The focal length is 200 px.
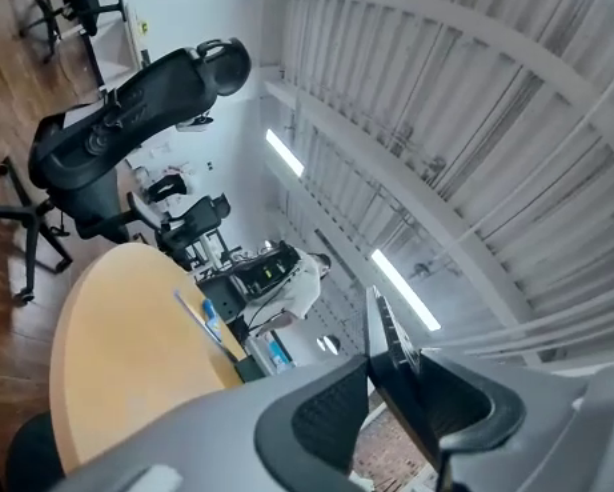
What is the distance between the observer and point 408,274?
2.801m

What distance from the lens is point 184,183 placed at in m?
3.084

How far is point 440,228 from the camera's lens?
67.94 inches

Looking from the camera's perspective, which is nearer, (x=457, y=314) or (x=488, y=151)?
(x=488, y=151)

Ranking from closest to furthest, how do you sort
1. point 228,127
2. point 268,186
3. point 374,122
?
1. point 374,122
2. point 228,127
3. point 268,186

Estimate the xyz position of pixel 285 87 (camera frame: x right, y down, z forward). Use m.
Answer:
(-0.400, -2.744, 2.997)

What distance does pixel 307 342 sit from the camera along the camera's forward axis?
491.3 cm

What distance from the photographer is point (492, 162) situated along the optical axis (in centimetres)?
128.3

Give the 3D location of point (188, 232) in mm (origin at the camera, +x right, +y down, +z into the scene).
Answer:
(-1256, -151, 1980)

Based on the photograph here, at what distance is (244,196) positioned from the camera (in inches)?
200.93

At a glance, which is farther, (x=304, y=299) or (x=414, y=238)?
(x=414, y=238)

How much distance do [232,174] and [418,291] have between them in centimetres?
447.9

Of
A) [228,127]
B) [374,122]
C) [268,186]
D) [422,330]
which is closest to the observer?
[374,122]

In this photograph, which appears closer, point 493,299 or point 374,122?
point 493,299

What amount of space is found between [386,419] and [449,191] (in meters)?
3.208

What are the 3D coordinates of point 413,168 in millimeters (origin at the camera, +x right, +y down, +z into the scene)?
(1196, -896, 2039)

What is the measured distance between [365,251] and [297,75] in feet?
10.885

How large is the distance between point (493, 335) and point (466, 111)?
217.2cm

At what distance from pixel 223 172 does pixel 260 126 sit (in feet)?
4.259

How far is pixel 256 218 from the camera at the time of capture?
5.781m

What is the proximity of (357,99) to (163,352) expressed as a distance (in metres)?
2.943

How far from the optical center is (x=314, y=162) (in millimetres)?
3629

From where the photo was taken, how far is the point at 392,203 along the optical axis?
253.2cm
